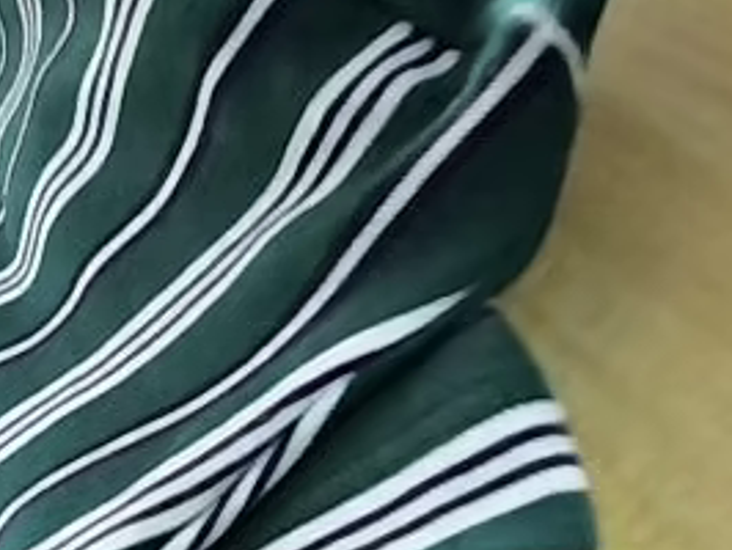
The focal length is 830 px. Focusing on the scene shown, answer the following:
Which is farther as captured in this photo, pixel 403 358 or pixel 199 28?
pixel 199 28

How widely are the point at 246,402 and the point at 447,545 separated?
3.1 cm

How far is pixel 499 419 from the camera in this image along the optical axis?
3.60 inches

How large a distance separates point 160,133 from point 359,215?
4.8 centimetres

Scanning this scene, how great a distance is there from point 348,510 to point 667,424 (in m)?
0.035

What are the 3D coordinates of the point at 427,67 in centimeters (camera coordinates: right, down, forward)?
(0.6, -2.3, 10.7)

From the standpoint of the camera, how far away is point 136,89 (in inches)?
5.43

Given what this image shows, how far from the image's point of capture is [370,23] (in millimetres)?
114

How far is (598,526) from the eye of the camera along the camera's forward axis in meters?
0.090

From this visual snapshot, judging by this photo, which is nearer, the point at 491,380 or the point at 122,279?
the point at 491,380

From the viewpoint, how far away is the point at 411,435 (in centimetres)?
9.3

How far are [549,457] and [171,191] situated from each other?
0.072 metres

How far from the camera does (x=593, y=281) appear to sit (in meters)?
0.108

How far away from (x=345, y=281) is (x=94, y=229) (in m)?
0.056

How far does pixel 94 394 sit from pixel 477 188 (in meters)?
0.061

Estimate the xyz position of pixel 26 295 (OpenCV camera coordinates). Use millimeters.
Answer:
(-59, 2, 140)

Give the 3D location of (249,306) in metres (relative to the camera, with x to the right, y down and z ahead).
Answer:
(-0.014, 0.004, 0.105)

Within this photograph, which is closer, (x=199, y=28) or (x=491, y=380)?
(x=491, y=380)

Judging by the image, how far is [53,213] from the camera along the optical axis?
0.142 meters

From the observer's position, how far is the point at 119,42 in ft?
0.465

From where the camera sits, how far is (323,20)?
117 mm
